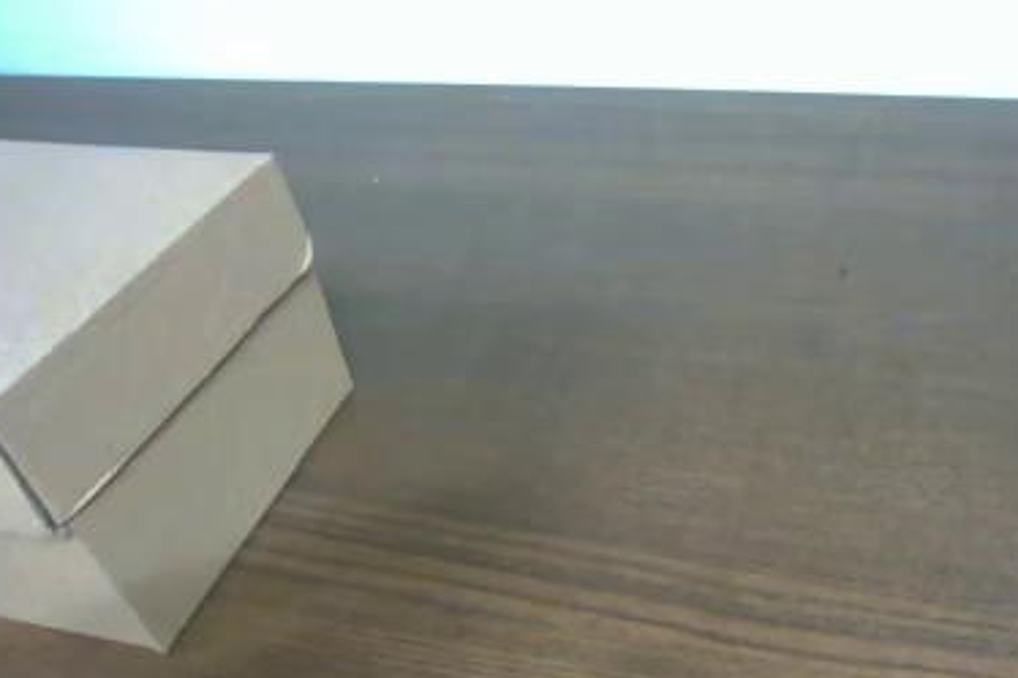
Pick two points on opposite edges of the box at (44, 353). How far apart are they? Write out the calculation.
Actual size ~ 16.1 cm
Endpoints: (30, 618), (56, 145)
Size in pixels = sqrt((56 - 30)**2 + (618 - 145)**2) = 474 px
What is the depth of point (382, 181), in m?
0.50
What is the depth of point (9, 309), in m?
0.23
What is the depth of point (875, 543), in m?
0.29
